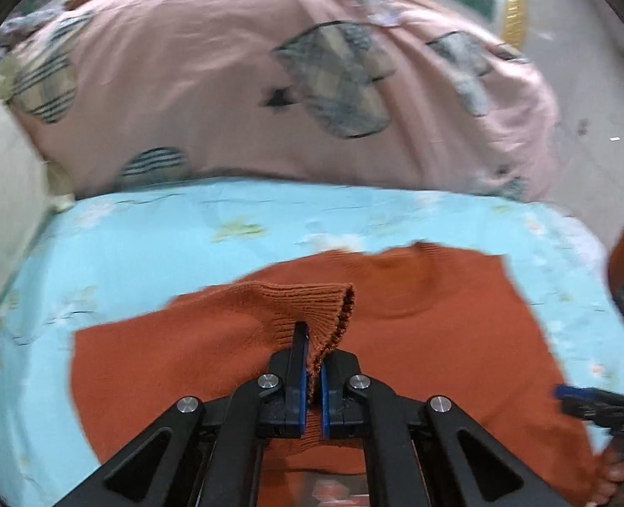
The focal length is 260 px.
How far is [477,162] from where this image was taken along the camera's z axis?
18.49 inches

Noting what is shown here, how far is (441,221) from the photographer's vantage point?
423 mm

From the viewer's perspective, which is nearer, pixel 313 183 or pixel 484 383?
pixel 484 383

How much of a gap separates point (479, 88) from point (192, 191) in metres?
0.579

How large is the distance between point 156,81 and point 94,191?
221mm

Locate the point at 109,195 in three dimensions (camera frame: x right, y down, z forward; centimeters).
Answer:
(-33.1, -9.8, 32.6)

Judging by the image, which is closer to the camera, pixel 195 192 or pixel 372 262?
pixel 372 262

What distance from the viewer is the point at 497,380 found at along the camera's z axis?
8.54 inches

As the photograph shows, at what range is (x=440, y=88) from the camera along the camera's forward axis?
36.6 cm

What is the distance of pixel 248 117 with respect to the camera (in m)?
0.326

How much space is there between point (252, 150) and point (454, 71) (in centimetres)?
40.3

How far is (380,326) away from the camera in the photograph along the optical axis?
0.274m

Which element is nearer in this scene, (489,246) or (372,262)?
(372,262)

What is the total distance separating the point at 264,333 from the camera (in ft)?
0.412

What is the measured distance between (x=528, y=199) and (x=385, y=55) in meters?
0.590

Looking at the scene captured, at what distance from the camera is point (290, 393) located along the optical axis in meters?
0.070

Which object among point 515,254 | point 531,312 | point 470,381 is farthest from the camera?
point 515,254

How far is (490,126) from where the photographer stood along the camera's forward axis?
41.8cm

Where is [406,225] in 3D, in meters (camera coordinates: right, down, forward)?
(0.155, -0.047, 0.408)

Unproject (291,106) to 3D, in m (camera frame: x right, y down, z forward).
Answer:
(-0.029, -0.208, 0.326)

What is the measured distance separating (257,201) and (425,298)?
0.877ft

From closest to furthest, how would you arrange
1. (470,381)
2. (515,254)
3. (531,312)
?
(470,381) < (531,312) < (515,254)

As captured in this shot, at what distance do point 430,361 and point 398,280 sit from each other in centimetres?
11.6
